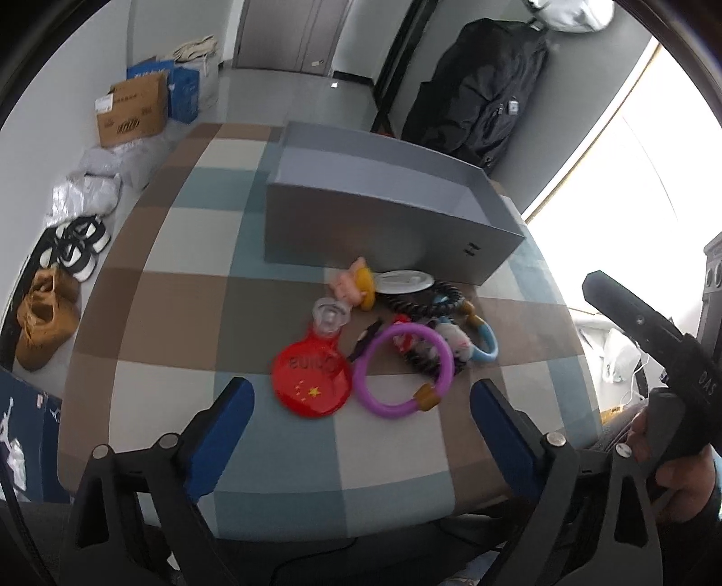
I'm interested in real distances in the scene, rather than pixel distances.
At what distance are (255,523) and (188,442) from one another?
0.239 ft

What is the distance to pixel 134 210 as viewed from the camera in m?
0.161

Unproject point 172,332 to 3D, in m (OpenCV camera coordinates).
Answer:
(-0.107, 0.014, 0.132)

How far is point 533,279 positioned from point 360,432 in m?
0.246

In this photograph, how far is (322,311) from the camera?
0.502 feet

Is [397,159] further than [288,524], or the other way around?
[397,159]

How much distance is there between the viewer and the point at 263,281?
0.552 ft

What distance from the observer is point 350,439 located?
0.134 metres

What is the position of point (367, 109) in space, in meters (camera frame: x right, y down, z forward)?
(0.044, -1.286, 1.471)

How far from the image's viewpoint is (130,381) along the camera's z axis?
0.109 m

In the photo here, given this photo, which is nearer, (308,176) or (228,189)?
(228,189)

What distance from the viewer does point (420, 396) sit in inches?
5.50

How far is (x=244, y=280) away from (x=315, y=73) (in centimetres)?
249.2

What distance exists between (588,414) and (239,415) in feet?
0.966

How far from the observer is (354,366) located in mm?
150

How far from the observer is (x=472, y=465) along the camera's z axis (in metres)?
0.141

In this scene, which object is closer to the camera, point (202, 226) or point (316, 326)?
point (316, 326)

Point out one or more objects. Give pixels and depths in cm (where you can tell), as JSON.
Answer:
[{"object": "purple ring", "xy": [402, 374]}, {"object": "grey box", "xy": [388, 226], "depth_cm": 16.0}, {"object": "red disc", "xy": [312, 379], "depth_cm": 14.0}]
